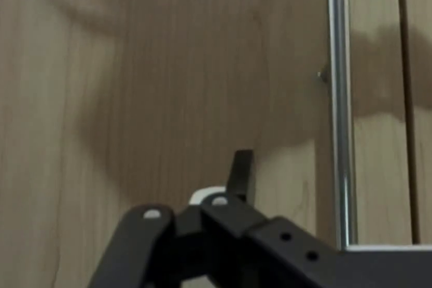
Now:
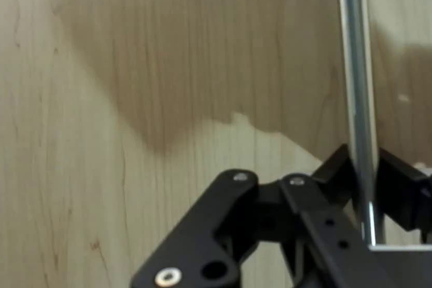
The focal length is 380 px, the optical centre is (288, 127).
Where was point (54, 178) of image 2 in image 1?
out of view
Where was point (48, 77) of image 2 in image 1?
out of view
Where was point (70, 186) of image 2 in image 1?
out of view
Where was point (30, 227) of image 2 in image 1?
out of view
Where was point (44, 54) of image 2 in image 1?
out of view
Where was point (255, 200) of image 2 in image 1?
on the gripper
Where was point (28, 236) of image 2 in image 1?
out of view
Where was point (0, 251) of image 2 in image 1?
out of view
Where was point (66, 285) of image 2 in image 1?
out of view
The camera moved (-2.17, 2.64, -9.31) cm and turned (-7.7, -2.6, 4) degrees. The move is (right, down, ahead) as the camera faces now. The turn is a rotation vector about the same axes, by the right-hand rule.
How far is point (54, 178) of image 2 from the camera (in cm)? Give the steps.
In image 1: out of view, so can't triangulate
Depth: about 29.2 cm
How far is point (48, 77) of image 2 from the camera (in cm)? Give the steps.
In image 1: out of view, so can't triangulate
Depth: about 29.4 cm
